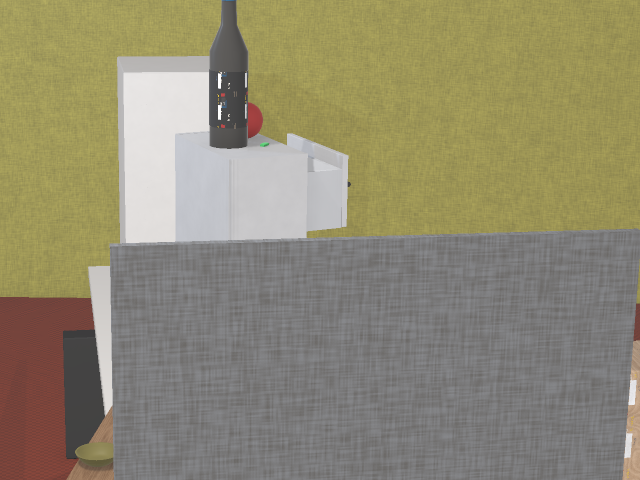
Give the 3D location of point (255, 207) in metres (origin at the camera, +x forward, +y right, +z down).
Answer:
(2.775, -0.123, -0.062)

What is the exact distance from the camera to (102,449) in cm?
299.2

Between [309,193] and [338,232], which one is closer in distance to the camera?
[309,193]

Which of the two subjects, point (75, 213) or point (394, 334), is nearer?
point (394, 334)

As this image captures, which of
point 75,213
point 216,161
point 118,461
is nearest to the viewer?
point 118,461

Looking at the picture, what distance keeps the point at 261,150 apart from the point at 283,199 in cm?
10.8

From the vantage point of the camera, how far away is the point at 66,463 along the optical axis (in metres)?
4.843

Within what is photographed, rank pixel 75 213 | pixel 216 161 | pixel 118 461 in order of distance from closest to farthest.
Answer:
pixel 118 461 < pixel 216 161 < pixel 75 213

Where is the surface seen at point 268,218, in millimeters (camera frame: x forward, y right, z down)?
(2793, -99, -41)

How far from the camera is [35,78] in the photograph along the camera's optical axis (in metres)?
6.395

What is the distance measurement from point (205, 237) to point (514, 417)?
0.699 metres

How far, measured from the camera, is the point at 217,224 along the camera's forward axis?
281.3 centimetres

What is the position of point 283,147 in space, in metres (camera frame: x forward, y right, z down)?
(2.856, -0.072, -0.182)

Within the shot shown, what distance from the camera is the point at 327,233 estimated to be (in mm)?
6612

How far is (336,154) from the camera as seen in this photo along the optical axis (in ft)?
9.444

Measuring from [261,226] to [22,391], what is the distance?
2.938 metres

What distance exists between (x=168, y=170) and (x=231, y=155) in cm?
293.8

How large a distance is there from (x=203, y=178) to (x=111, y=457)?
595 mm

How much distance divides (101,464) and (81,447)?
7.6 cm

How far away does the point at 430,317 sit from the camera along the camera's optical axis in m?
2.623

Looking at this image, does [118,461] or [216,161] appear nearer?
[118,461]

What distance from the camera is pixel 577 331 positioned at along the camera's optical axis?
2.684 metres

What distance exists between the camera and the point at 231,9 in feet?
9.147
